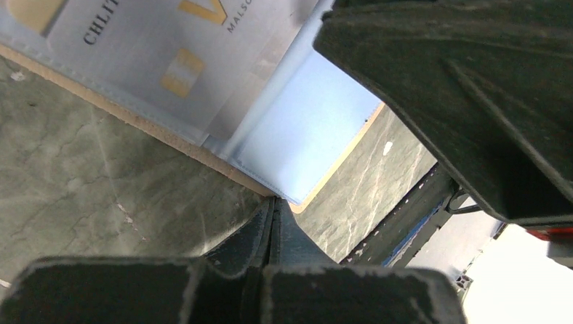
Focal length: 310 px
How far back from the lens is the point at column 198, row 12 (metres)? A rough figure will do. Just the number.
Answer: 0.08
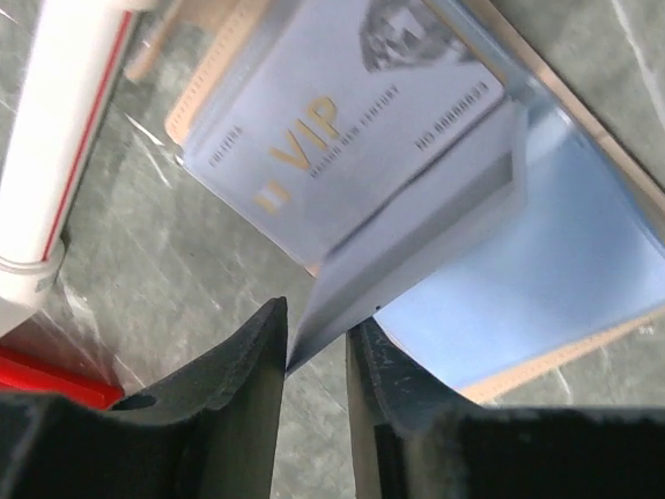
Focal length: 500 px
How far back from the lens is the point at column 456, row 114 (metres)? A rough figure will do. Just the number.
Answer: 0.13
